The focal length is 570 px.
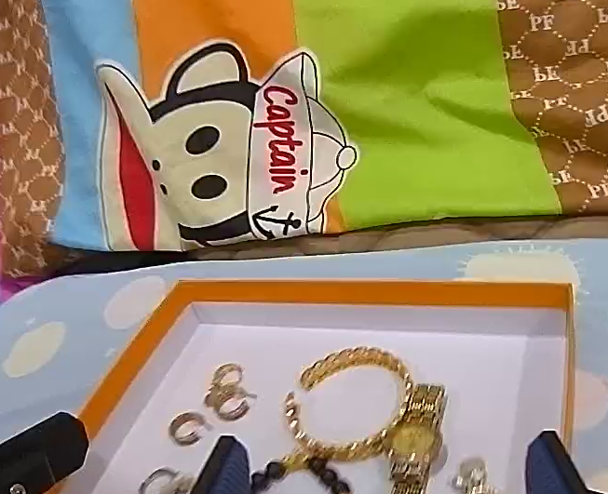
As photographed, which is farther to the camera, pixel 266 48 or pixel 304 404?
pixel 266 48

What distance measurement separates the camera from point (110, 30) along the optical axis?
0.43m

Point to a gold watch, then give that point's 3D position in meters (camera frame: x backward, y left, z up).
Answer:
(417, 444), at (-0.205, -0.042, -0.074)

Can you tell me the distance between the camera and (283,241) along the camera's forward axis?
1.433ft

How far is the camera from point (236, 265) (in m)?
0.39

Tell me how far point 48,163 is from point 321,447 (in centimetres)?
41.2

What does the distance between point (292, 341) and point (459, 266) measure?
0.10 m

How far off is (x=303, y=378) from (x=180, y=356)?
0.08m

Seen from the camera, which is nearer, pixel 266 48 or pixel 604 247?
pixel 604 247

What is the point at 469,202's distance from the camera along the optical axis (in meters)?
0.38

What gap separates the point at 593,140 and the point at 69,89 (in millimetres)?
430

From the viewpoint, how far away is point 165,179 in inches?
17.21

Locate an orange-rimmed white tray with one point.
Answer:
(556, 417)

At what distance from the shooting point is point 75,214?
484 millimetres

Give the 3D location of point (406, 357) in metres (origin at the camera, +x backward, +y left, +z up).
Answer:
(-0.260, -0.047, -0.051)

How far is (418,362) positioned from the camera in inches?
10.03

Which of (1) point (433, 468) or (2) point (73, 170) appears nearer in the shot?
(1) point (433, 468)

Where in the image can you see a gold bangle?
(350, 411)

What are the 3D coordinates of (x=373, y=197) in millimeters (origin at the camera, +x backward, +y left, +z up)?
(-409, -49, 35)

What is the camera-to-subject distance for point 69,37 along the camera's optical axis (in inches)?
17.81
